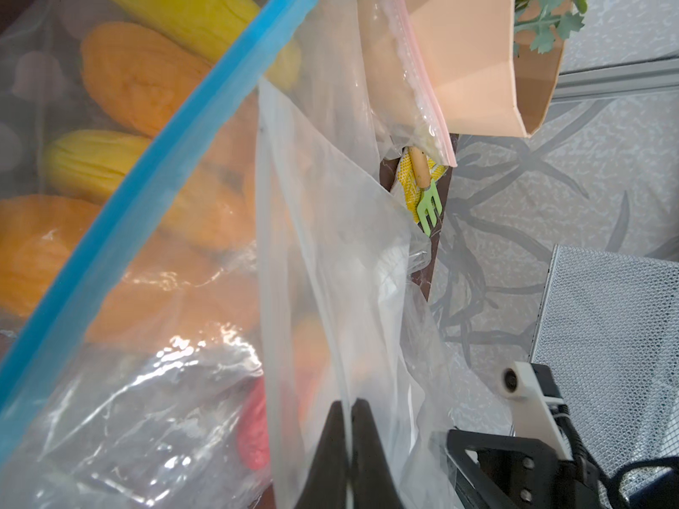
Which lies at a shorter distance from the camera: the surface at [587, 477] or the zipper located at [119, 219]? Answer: The zipper located at [119, 219]
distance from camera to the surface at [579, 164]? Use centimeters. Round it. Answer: 50 centimeters
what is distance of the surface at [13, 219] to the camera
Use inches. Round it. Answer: 5 inches
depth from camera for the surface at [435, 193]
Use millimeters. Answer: 511 millimeters
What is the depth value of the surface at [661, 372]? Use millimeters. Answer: 407 millimeters
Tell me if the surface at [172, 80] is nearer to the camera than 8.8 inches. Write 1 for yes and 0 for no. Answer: 1
